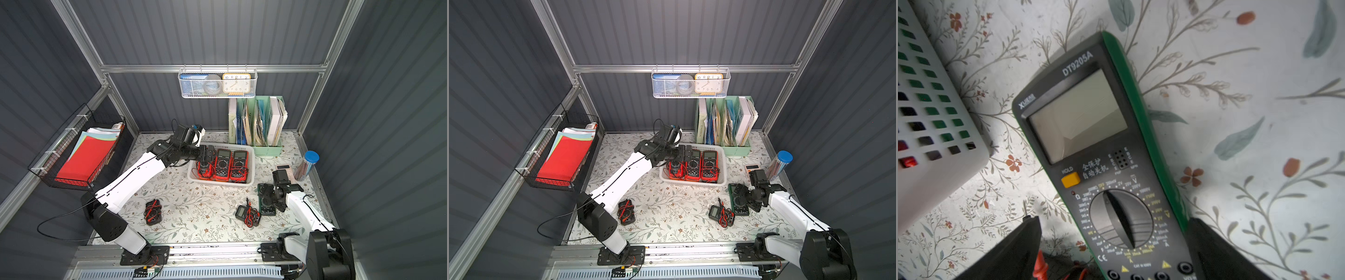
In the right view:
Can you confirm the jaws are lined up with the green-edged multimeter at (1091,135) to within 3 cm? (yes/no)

no

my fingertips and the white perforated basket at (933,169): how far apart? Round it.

~13 cm

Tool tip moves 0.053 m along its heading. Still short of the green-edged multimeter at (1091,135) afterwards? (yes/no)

no

